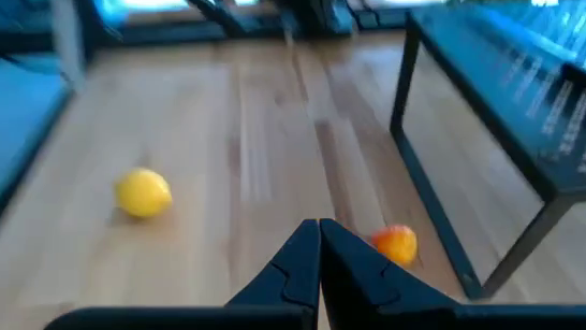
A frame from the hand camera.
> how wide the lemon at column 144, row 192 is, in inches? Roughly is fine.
2 inches or so.
